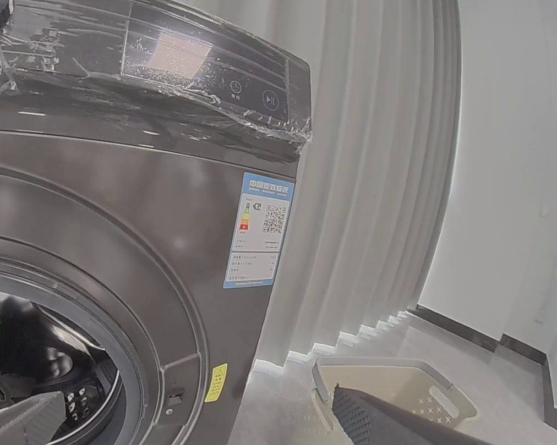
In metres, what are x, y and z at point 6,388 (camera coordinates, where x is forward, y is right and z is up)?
(0.218, -0.337, -0.216)

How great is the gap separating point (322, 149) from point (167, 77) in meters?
0.877

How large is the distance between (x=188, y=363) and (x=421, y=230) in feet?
6.414

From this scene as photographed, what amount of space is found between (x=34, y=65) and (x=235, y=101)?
147 millimetres

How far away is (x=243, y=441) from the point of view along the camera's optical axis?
688 millimetres

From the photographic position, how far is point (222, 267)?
0.256 m

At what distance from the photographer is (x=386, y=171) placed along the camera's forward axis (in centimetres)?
132.1

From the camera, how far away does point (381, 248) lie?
1.501m

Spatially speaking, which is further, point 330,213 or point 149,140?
point 330,213

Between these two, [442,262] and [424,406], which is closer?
[424,406]

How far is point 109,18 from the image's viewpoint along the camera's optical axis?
0.148 meters

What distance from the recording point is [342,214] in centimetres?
118.4

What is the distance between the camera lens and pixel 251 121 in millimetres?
233

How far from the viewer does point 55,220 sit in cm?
15.5

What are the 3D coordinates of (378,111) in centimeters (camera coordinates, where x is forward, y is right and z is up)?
(120.1, 43.7, 46.4)

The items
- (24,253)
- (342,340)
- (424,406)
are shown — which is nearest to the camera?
(24,253)

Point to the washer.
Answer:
(28, 193)

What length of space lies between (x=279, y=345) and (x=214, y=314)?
0.920 meters
